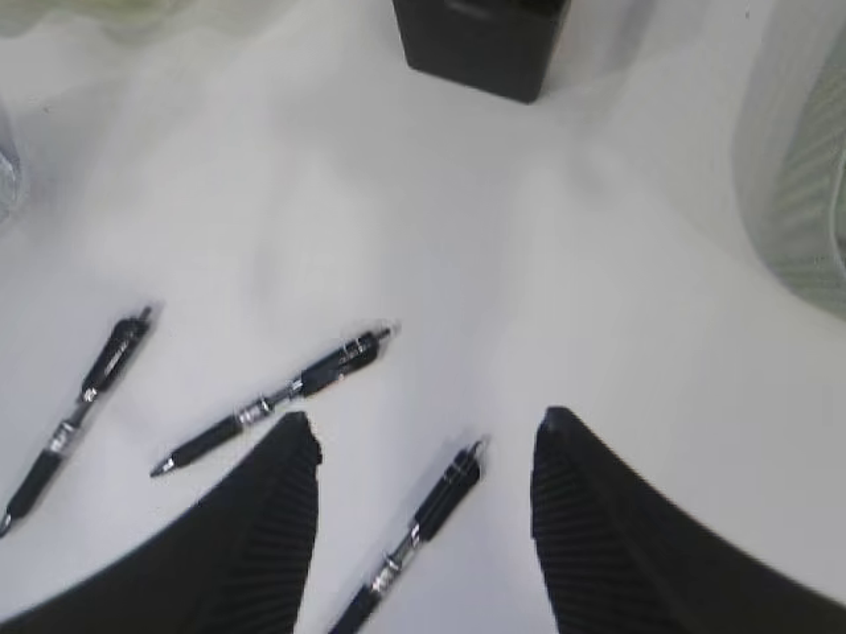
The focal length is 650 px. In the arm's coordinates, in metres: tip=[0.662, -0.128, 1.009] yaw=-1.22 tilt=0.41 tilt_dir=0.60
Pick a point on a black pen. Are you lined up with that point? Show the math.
Black pen: at (463, 474)
Spot straight below the gripper: (455, 328)
Gap right in the picture ≈ 0.005 m
Gap up in the picture ≈ -0.072 m
Picture right, in the arm's axes = (cos(yaw), sin(yaw)) = (cos(-1.22), sin(-1.22)) = (0.344, -0.939)
Picture up, in the arm's axes = (-sin(yaw), cos(yaw)) = (0.939, 0.344)
Move = gap right × picture right + gap up × picture up = 0.005 × (0.344, -0.939) + (-0.072) × (0.939, 0.344) = (-0.066, -0.029) m
Goal = tip + move = (0.662, -0.128) + (-0.066, -0.029) = (0.596, -0.157) m
Distance to move = √((-0.066)² + (-0.029)²) = 0.072 m
Lined up (within 0.02 m)? 0.072 ≥ 0.02, so no
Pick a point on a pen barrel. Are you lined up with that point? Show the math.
Pen barrel: at (45, 468)
Spot straight below the gripper: (455, 328)
Gap right in the picture ≈ -0.217 m
Gap up in the picture ≈ -0.074 m
Picture right, in the arm's axes = (cos(yaw), sin(yaw)) = (cos(-1.22), sin(-1.22)) = (0.344, -0.939)
Picture up, in the arm's axes = (-sin(yaw), cos(yaw)) = (0.939, 0.344)
Move = gap right × picture right + gap up × picture up = -0.217 × (0.344, -0.939) + (-0.074) × (0.939, 0.344) = (-0.144, 0.178) m
Goal = tip + move = (0.662, -0.128) + (-0.144, 0.178) = (0.518, 0.050) m
Distance to move = √((-0.144)² + 0.178²) = 0.229 m
Lined up (within 0.02 m)? 0.229 ≥ 0.02, so no
